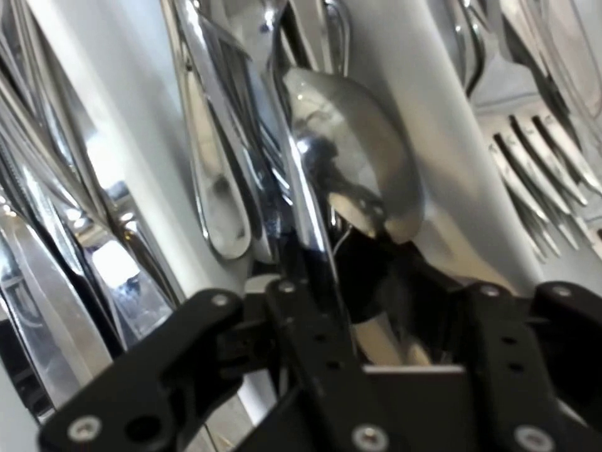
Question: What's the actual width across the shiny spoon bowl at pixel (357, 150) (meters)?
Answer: 0.033 m

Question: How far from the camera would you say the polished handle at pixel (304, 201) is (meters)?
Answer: 0.145 m

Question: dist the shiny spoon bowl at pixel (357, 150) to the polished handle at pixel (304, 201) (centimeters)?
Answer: 2.3 cm

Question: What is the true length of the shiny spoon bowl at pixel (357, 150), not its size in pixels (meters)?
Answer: 0.064 m

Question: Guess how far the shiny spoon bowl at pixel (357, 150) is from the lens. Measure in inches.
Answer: 5.6 in

